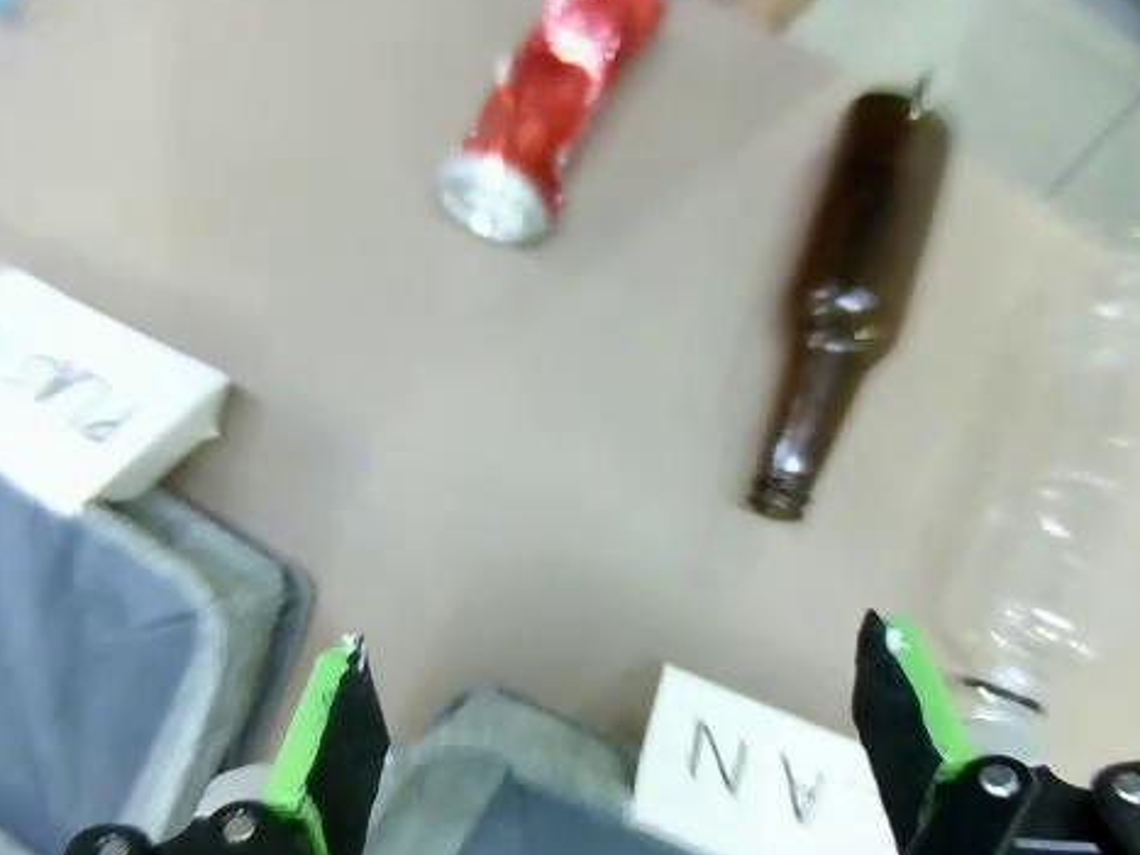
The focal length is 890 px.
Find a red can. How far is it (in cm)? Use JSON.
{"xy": [501, 186], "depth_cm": 34.4}
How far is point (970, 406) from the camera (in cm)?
39.4
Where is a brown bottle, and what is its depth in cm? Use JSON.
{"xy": [870, 223], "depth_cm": 35.1}
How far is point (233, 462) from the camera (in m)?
0.37
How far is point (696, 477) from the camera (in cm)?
38.1
